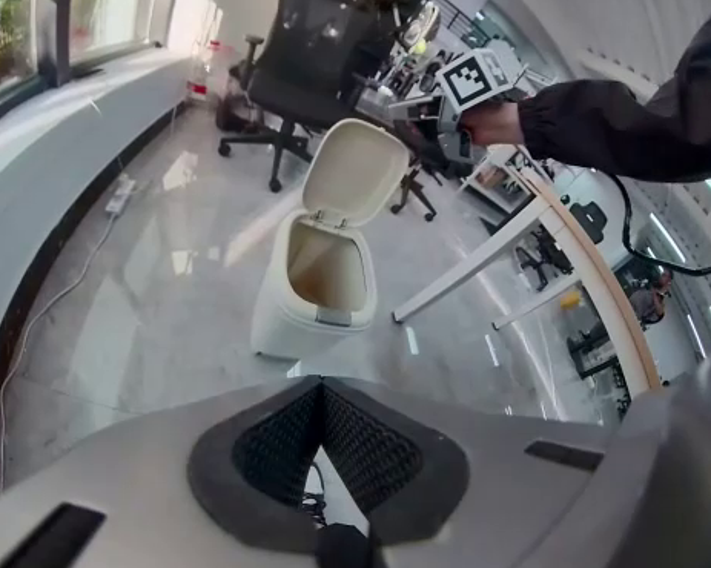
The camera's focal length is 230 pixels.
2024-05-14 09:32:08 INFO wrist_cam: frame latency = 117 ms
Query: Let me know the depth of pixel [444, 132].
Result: About 31.4cm
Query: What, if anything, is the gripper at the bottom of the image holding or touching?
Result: The gripper does not appear to be holding or touching any object.
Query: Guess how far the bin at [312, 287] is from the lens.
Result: About 73.1cm
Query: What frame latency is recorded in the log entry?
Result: The recorded frame latency is 117 ms.
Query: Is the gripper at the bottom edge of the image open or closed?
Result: Closed at the tips.
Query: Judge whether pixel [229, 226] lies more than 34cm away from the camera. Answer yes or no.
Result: Yes
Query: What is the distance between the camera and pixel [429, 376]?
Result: About 97.4cm
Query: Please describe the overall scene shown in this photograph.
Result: The photograph shows a wide-angle view of a bright indoor workspace with a shiny grey floor, windows on the left and a table on the right. A white bin with its lid raised stands on the floor near a black wheeled office chair. A person's arm in a dark sleeve reaches in from the right, with the hand on a device bearing a black-and-white square marker.
